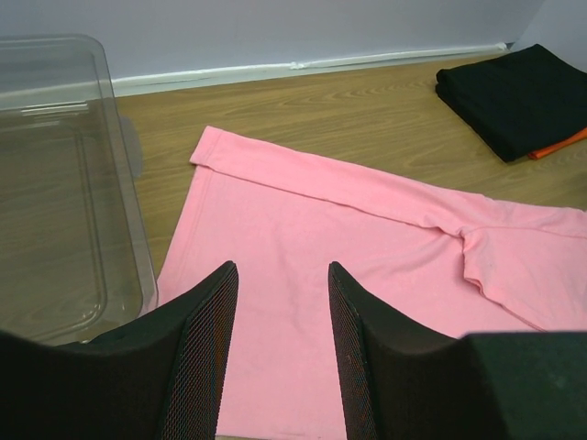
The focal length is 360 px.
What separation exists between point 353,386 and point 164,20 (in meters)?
0.587

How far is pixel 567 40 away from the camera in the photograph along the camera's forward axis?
74.1 centimetres

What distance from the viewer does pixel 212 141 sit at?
516mm

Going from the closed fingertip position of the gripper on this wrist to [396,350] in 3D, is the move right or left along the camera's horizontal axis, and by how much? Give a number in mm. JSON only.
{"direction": "right", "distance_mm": 21}

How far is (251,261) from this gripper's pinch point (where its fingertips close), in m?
0.287

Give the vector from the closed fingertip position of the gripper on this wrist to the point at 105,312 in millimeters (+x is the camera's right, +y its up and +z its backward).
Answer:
(-195, -75, -224)

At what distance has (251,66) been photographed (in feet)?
2.094

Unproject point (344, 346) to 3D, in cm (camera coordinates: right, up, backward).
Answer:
(1.4, -3.5, -10.3)

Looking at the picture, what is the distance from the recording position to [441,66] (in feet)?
2.387

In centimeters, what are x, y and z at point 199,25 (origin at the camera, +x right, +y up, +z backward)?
(-14.8, 30.6, -54.4)

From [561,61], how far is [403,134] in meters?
0.420

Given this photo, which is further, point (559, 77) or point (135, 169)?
point (559, 77)

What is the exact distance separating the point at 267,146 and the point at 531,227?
0.412 m

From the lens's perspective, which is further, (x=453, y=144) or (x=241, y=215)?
(x=453, y=144)

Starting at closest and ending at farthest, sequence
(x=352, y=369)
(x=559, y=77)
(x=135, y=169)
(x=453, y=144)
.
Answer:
(x=352, y=369) < (x=135, y=169) < (x=453, y=144) < (x=559, y=77)

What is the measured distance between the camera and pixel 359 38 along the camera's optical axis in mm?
673

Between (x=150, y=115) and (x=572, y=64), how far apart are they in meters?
0.840

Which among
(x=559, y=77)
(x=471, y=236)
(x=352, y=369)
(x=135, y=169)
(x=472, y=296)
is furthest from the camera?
(x=559, y=77)

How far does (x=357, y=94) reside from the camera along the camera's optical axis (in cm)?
63.3

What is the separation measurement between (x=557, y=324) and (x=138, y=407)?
1.773ft

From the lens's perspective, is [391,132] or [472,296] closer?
[472,296]

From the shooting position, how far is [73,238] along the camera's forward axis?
410 mm

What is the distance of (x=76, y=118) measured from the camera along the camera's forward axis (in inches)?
19.70

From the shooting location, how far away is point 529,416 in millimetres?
29

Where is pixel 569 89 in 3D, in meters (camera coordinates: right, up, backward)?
(0.521, 0.259, -0.678)

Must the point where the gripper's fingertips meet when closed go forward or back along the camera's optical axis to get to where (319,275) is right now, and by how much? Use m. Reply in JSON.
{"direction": "forward", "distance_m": 0.287}

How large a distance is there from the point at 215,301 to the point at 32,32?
1.840 ft
